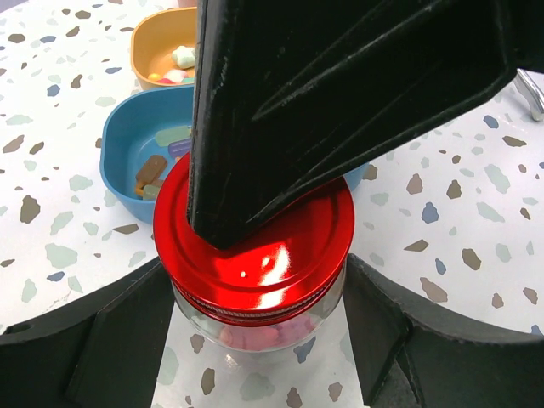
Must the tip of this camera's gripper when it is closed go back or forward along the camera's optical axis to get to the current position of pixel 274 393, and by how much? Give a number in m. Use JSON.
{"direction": "forward", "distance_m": 0.043}

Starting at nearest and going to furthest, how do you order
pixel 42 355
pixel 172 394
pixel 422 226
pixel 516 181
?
pixel 42 355 < pixel 172 394 < pixel 422 226 < pixel 516 181

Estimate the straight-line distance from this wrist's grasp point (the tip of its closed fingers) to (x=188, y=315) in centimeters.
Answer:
4.4

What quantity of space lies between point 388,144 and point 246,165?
33 millimetres

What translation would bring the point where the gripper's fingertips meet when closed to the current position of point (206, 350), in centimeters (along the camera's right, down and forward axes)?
(-3.5, 6.4, 5.4)

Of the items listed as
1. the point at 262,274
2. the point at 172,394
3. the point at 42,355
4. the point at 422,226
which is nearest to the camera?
the point at 42,355

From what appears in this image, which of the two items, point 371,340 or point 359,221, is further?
point 359,221

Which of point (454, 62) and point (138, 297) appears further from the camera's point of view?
point (138, 297)

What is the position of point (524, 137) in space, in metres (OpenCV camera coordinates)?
(0.217, -0.061, 0.288)

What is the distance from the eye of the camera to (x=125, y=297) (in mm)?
94

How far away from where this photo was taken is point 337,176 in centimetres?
8.1

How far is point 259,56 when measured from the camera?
60 millimetres

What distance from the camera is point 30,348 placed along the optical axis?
2.28 inches

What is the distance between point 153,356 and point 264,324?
0.158 feet

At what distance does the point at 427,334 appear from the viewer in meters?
0.07

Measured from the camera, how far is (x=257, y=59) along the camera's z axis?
0.199ft

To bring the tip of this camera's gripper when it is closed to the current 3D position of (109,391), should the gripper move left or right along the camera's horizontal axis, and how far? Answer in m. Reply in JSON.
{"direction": "left", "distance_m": 0.036}

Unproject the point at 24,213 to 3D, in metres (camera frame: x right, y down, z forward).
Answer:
(-0.190, 0.005, 0.245)

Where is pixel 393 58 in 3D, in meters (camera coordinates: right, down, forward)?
(0.023, -0.030, 0.066)

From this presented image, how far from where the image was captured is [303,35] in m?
0.06

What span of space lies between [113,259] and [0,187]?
4.65 inches

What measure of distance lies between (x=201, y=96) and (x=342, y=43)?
30mm

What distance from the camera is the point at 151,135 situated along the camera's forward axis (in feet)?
0.90

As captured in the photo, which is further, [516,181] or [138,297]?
[516,181]

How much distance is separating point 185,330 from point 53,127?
0.713 feet

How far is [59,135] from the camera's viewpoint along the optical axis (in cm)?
28.2
